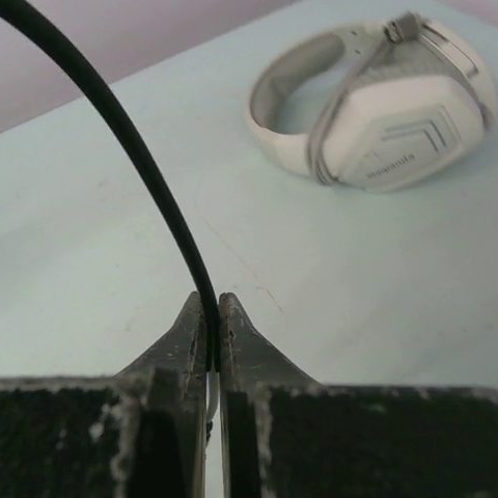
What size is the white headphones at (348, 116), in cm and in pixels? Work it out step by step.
True size ≈ 17.2 cm
Edge pixels: (270, 156), (476, 53)
Size in pixels = √((476 - 270)² + (156 - 53)²) = 230 px
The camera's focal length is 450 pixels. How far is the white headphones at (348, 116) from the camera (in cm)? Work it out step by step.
Distance = focal length × true size / size in pixels = 450 × 17.2 / 230 = 33.7 cm
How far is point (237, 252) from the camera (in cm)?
36.9
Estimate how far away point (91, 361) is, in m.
0.33
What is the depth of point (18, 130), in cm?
54.2
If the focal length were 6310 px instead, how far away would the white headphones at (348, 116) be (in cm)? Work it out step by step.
Distance = focal length × true size / size in pixels = 6310 × 17.2 / 230 = 471.9 cm
